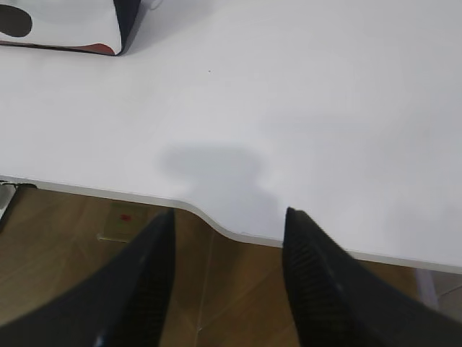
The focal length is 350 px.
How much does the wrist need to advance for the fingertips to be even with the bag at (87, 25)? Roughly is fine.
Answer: 33 centimetres.
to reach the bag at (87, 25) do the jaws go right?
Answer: No.
